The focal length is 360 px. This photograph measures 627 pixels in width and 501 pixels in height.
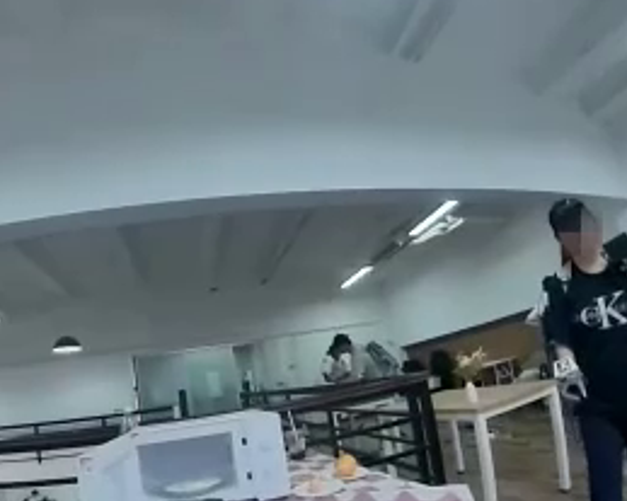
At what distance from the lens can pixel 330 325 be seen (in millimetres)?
5714

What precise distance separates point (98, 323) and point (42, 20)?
162.67 inches

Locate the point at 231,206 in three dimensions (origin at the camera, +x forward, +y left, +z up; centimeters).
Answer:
(214.7, 48.1, 26.8)

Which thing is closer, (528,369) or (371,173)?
(371,173)

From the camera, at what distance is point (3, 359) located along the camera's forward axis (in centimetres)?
391.0

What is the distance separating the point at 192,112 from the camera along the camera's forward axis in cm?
218.2

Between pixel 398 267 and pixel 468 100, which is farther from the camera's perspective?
pixel 398 267

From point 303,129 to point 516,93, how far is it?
2.477 meters

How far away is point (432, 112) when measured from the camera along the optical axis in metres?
2.909

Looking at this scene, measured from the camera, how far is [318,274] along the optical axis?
5.849 meters

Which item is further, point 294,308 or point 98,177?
point 294,308

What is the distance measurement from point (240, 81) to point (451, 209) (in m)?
3.336

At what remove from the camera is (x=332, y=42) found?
2.829 metres

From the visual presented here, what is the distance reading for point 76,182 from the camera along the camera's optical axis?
1762 millimetres

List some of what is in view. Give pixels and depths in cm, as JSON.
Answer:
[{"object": "microwave", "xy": [185, 465], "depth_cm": 91.8}]

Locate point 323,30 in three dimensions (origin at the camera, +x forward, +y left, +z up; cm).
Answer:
(274.3, -13.3, 171.0)

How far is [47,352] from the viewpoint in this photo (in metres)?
4.218

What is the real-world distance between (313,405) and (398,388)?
521 millimetres
